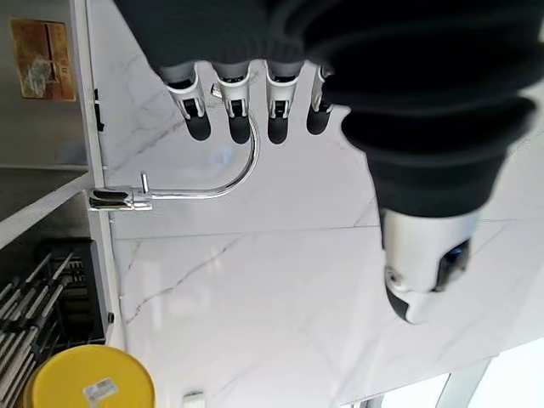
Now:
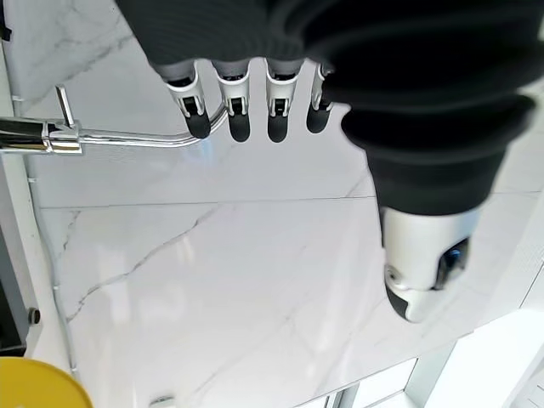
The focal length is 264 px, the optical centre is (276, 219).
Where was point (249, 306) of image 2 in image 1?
[266, 319]
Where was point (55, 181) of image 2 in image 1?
[127, 221]
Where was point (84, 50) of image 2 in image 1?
[150, 133]
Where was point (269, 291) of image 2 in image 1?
[283, 306]
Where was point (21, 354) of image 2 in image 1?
[103, 344]
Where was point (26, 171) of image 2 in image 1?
[108, 216]
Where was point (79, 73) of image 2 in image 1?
[146, 148]
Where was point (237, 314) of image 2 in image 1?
[256, 325]
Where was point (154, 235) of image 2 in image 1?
[192, 259]
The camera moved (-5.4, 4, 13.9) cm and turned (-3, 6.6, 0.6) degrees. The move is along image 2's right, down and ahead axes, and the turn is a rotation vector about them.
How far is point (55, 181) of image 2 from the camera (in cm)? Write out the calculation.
Match in image 1: (127, 221)
Lens distortion: small
With the camera's turn undone = (127, 221) rotated by (3, -6.6, -0.6) degrees = (84, 209)
Parallax in x = 84 - 55 = 29 px
Pixels from centre = 84 - 276 = -192 px
Depth = (focal length * move right - pixels from centre * move ahead) / parallax = (264 * (-5.4) - (-192) * 13.9) / 29 = (-1425.6 - (-2668.8)) / 29 = 1243.2 / 29 = 42.9 cm
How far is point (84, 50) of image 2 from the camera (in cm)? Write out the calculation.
Match in image 1: (150, 133)
Lens distortion: small
With the camera's turn undone = (150, 133) rotated by (3, -6.6, -0.6) degrees = (106, 113)
Parallax in y = 113 - 50 = 63 px
Pixels from centre = 113 - 219 = -106 px
Depth = (focal length * move down - pixels from centre * move ahead) / parallax = (264 * 4 - (-106) * 13.9) / 63 = (1056 - (-1473.4)) / 63 = 2529.4 / 63 = 40.1 cm
